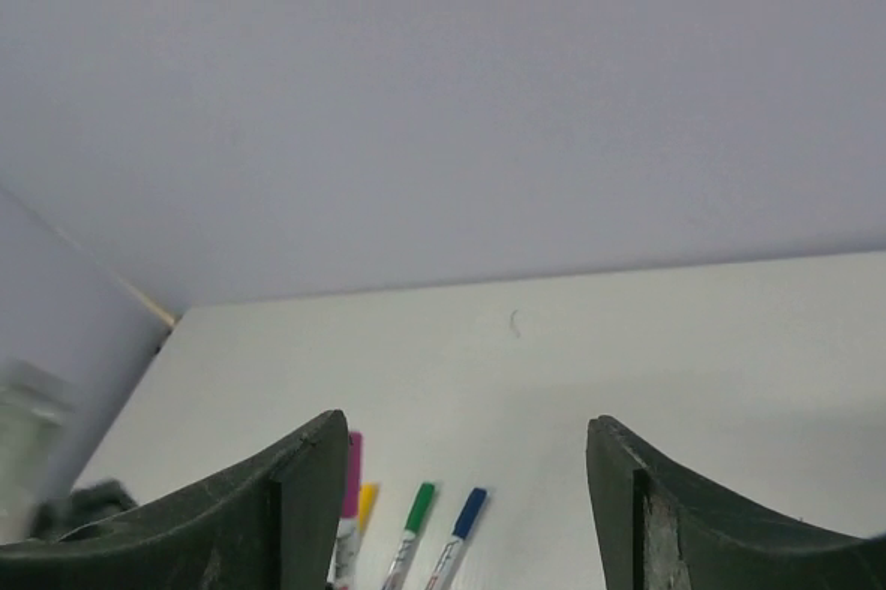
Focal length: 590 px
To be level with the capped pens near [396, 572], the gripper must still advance 3 inches.
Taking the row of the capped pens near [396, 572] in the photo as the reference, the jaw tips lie above it.
